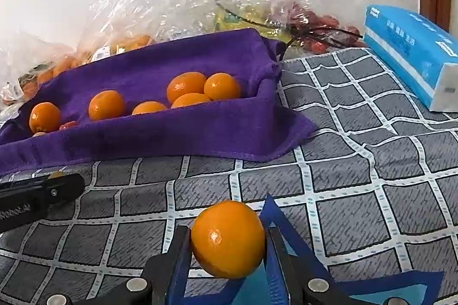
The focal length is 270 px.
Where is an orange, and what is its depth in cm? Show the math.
Pixel: (228, 236)
Endpoints: (211, 206), (246, 276)
Apparent size = √((246 − 211)² + (276 − 206)²) = 78 px
Real size ≈ 3.3 cm
Depth = focal length × real size / apparent size = 270 × 3.3 / 78 = 11.4 cm
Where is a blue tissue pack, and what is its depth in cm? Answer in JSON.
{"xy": [446, 77], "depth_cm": 16.7}
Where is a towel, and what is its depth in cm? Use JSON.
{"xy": [249, 128], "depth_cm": 18.8}
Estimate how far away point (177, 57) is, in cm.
35.5
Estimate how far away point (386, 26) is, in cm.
23.3
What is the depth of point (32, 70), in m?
0.388
